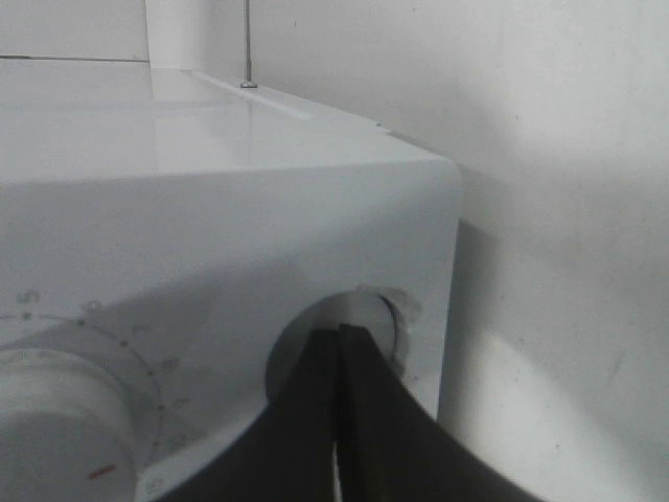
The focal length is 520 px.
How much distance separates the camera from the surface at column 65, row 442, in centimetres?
Estimated at 8.7 centimetres.

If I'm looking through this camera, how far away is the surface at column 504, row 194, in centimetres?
About 13.7 centimetres from the camera.

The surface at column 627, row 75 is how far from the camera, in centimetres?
Depth: 10.2 centimetres.

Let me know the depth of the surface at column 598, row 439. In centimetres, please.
Estimated at 11.6 centimetres.

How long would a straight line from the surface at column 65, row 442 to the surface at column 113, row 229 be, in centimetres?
Approximately 3.7 centimetres.

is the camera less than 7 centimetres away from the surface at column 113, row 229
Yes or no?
No.

